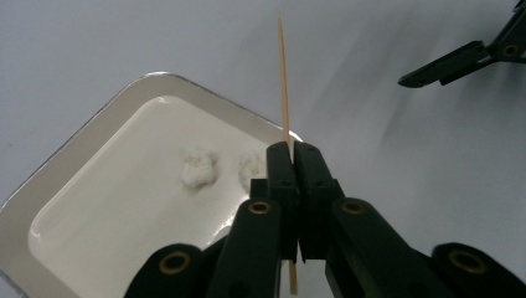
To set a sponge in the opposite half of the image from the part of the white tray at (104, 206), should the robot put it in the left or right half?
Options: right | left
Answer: right
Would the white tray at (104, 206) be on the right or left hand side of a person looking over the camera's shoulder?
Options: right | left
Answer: left
